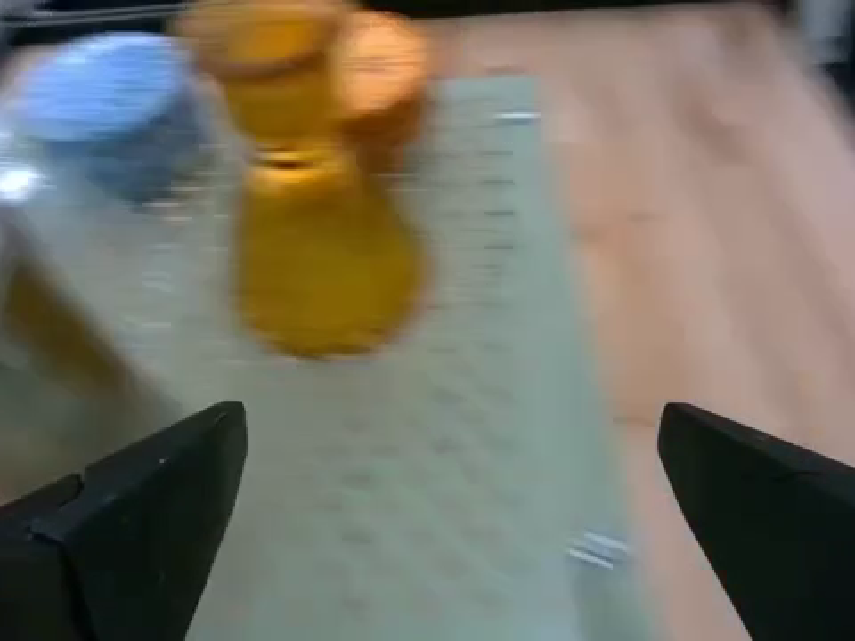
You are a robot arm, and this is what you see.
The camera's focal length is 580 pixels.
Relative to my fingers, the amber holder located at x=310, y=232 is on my left.
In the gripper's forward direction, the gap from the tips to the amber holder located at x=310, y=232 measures 6.4 centimetres.
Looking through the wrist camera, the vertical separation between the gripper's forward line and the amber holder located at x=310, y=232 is 2.5 centimetres up.
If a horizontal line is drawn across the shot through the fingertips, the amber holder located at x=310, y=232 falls above it.
